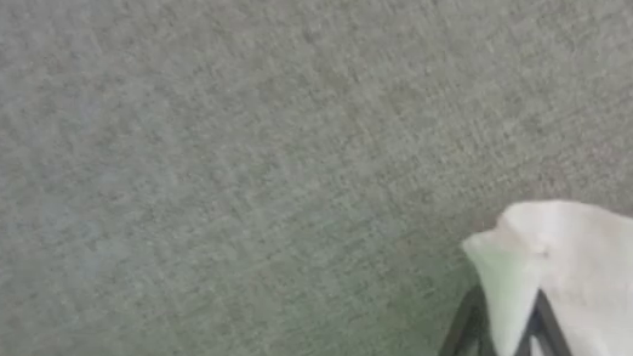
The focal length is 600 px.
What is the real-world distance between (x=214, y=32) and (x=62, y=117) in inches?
1.23

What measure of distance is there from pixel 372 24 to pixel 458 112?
0.069 ft

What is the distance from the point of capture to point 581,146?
0.10m

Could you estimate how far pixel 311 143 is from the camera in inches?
4.31

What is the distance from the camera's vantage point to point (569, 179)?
9.8cm

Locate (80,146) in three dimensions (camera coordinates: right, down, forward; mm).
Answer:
(-40, -5, 120)

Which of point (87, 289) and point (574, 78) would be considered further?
point (87, 289)

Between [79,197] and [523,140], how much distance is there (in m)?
0.08

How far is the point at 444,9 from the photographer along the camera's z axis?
4.12 inches

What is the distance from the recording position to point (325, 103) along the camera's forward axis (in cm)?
10.9

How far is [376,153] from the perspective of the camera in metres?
0.11

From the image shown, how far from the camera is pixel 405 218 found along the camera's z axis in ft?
0.34

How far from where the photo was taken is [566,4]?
99 mm

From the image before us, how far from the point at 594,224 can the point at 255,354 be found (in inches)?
2.58

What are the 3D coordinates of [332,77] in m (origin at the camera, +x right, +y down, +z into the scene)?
(0.003, -0.017, 0.109)

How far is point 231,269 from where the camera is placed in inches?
4.41

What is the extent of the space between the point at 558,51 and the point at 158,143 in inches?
2.84

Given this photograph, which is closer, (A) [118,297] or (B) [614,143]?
(B) [614,143]

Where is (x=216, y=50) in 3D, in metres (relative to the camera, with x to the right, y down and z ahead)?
(-0.016, -0.022, 0.115)

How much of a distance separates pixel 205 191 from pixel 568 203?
0.06m
